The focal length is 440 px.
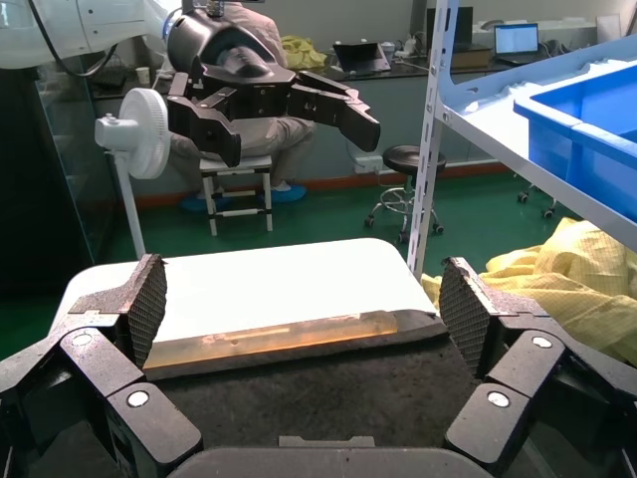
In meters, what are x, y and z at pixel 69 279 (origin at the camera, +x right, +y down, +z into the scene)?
(-1.109, 0.179, 1.832)

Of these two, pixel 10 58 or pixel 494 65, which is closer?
pixel 10 58

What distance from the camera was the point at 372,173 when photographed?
113.66 inches

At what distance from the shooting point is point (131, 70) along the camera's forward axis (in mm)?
2557

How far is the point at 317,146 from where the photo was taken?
2692 millimetres

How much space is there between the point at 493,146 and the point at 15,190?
173.3 cm

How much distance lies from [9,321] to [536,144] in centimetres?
206.7

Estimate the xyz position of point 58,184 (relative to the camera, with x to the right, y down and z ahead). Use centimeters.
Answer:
(-101.2, -21.2, 160.0)

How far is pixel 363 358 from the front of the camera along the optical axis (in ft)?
1.832

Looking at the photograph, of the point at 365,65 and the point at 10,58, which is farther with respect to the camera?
the point at 365,65

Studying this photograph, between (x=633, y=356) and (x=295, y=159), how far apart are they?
7.037ft

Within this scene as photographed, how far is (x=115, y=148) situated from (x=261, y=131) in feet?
2.543

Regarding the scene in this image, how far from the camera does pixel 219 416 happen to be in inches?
18.65

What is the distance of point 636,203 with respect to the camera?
354mm

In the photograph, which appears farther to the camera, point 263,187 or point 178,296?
point 263,187

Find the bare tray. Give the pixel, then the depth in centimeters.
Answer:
[294, 284], 71.8 centimeters

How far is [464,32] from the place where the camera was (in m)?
2.643

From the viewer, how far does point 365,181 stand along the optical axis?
2911 mm
